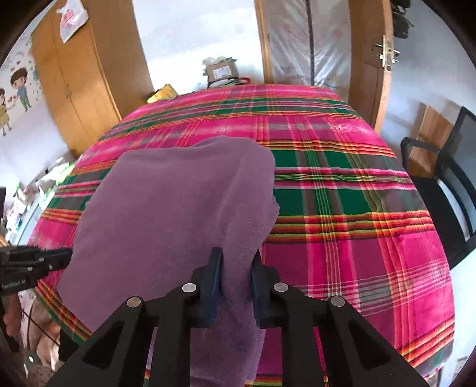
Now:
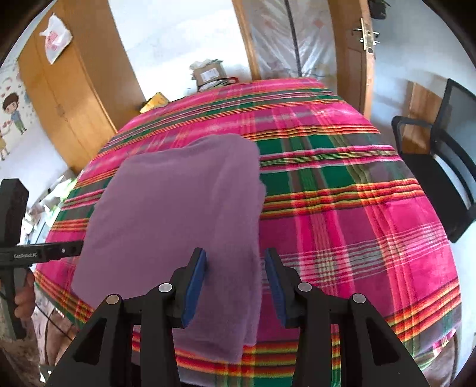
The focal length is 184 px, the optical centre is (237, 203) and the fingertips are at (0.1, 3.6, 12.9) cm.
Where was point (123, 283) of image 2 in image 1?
[116, 292]
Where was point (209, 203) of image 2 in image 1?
[215, 213]
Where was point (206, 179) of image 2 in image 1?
[213, 185]
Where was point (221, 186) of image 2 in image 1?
[230, 196]
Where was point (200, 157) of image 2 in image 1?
[209, 160]
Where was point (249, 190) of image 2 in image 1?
[262, 203]
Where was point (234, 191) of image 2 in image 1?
[245, 203]
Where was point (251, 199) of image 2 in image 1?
[264, 214]
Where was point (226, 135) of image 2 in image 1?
[238, 139]
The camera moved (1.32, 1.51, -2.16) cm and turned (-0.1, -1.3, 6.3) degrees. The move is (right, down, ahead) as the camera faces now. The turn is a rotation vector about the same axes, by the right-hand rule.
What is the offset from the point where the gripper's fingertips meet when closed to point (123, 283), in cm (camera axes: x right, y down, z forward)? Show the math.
In image 1: (116, 292)
Lens distortion: too large to triangulate
Depth ~ 12.6 cm
Right of the camera ~ -9.9 cm
Down from the camera ~ 6.9 cm
Offset = (right, down, depth) - fingertips = (-9.9, 6.9, 12.6) - (0.1, 3.6, 12.9) = (-10.0, 3.3, -0.3) cm
Would the fingertips close on that exact spot? no
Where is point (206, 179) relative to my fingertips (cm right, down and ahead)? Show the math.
In image 1: (213, 185)
Lens distortion: small
Without the rotation = (213, 185) rotated by (0.1, 1.3, -6.3) degrees = (215, 187)
Shift in x = 215 - 206 = 9 px, too small to triangulate
Depth ~ 17.3 cm
Right of the camera ~ -3.0 cm
Down from the camera ~ -2.4 cm
Offset = (right, down, depth) - fingertips = (-3.0, -2.4, 17.3) - (0.1, 3.6, 12.9) = (-3.1, -6.0, 4.4) cm
Would the fingertips close on that exact spot? no
